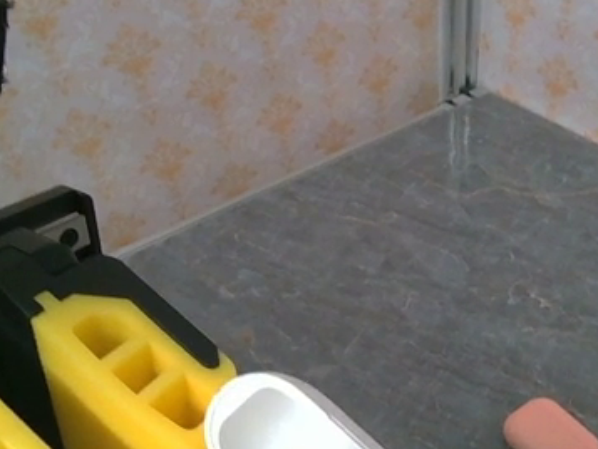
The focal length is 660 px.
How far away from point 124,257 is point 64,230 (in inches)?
19.48

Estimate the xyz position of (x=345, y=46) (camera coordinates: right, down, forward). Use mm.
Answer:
(55, -208, 779)

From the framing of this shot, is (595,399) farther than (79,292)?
Yes

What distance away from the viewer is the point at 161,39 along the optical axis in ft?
2.178

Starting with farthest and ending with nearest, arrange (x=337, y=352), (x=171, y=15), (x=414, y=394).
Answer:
(x=171, y=15) > (x=337, y=352) > (x=414, y=394)

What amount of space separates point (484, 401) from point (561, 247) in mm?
187

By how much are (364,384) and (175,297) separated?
0.663ft

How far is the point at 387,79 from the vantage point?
2.736ft

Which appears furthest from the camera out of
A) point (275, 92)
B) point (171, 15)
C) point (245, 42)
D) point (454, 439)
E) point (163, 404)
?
point (275, 92)

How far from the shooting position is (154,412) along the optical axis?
0.126 metres

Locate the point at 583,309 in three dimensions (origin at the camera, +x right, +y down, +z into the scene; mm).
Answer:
(229, 68, 513)

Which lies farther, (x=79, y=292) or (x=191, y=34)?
(x=191, y=34)

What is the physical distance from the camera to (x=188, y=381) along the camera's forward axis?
13.4 centimetres

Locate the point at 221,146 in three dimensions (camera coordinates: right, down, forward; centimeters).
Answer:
(-8.7, -8.8, 75.7)

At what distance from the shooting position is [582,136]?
0.708 m

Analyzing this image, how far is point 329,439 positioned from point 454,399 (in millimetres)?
381

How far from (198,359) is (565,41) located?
69.6 cm

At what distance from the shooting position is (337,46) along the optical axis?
2.536 ft

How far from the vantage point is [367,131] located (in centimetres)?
85.6

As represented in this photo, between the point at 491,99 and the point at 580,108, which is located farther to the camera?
the point at 491,99

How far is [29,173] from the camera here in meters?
0.658

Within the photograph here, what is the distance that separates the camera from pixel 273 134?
2.576ft

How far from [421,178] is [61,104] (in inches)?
14.36
